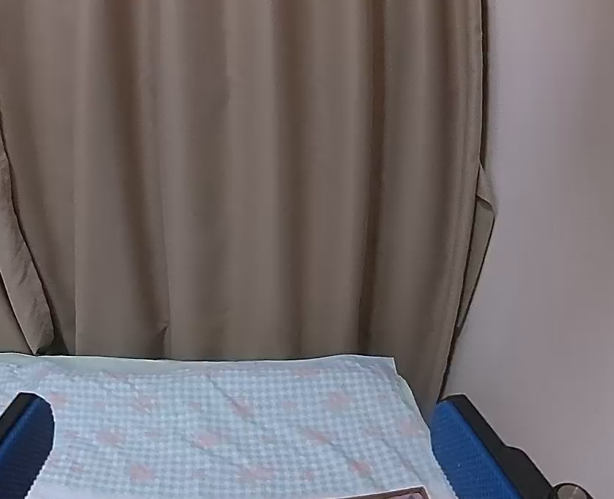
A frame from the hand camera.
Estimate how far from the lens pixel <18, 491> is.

71 mm.

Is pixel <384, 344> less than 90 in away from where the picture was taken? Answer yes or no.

Yes.

